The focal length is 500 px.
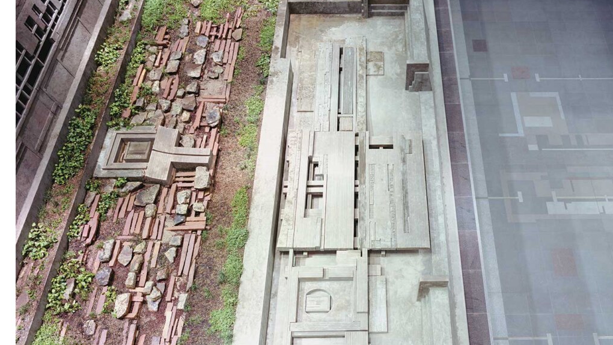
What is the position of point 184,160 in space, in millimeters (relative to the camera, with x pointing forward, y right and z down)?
(9052, -2161, -222)

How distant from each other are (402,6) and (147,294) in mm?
7951

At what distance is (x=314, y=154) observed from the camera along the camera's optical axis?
29.9 ft

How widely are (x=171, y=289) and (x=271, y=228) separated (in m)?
1.83

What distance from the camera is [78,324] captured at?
798cm

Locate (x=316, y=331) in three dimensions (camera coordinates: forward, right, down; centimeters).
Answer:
(752, 16, 240)

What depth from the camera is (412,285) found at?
7.94 m

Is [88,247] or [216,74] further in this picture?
[216,74]

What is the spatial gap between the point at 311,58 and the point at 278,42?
2.60 ft

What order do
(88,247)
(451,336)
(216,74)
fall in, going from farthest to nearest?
(216,74), (88,247), (451,336)

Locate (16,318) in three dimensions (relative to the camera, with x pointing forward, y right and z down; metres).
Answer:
(7.91, -4.37, 2.21)

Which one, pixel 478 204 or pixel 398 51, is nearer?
pixel 478 204

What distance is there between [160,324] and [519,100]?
26.1ft

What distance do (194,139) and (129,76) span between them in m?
2.20

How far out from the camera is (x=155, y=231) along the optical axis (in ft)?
28.4

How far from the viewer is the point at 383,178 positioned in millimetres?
8723

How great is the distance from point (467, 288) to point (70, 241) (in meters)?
6.61

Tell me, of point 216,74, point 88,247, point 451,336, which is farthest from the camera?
point 216,74

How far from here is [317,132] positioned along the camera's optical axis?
9.35 m

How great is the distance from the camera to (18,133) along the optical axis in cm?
849

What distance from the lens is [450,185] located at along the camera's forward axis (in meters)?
8.60

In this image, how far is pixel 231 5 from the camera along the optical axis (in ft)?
37.1

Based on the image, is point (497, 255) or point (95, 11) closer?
point (497, 255)
